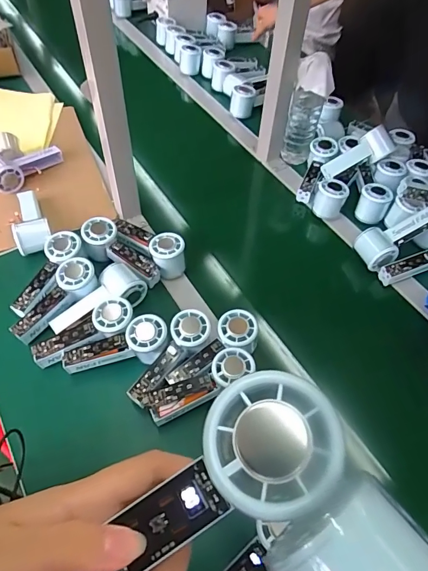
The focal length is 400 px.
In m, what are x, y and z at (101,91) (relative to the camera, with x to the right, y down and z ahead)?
(-0.207, -0.356, 0.742)

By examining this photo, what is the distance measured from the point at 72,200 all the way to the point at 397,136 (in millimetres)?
699

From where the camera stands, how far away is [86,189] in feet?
2.695

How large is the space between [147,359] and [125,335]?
0.152 feet

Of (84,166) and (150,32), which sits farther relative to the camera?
(150,32)

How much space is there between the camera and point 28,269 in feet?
2.289

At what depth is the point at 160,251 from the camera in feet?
2.157

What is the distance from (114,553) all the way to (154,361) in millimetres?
412

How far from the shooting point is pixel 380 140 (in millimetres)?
789

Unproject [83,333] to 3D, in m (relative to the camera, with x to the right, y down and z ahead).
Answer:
(-0.187, 0.069, 0.579)

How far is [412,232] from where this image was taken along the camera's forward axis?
2.298 feet

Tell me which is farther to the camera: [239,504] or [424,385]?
[424,385]

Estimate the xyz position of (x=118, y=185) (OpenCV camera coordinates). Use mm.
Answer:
(-203, -213, 860)

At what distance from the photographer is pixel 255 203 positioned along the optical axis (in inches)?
40.26

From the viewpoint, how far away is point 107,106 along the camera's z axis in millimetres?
754

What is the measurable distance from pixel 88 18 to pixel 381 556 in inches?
29.66

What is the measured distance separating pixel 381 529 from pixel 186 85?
1.173 metres

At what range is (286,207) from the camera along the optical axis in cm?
99.1

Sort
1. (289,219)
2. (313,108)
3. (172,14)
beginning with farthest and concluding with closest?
(172,14) → (289,219) → (313,108)

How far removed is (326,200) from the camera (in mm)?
774

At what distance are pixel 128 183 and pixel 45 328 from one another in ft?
1.264

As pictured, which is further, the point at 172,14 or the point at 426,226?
the point at 172,14

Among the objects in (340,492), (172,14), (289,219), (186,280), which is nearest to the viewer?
(340,492)
